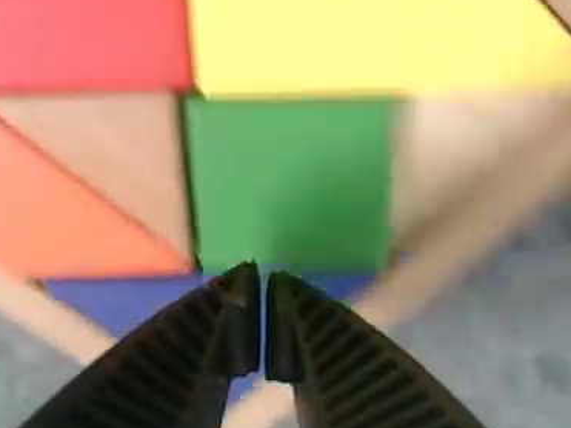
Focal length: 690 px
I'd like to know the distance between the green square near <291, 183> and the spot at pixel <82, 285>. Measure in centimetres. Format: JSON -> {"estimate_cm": 4.8}
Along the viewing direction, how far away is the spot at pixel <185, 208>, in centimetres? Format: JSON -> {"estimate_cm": 13.2}
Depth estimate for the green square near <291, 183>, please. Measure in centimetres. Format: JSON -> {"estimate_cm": 12.7}
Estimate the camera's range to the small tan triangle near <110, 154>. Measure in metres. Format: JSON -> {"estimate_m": 0.128}
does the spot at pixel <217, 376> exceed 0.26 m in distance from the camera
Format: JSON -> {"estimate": false}
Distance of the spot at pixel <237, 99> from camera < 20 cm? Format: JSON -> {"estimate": true}
